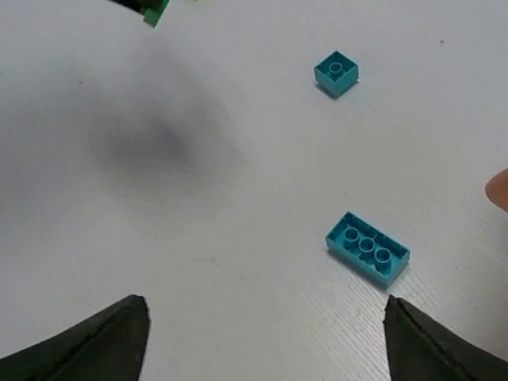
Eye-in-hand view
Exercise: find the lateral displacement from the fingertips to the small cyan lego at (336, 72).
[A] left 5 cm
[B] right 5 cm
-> [B]
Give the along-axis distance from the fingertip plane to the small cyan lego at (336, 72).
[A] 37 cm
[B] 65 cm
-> [A]
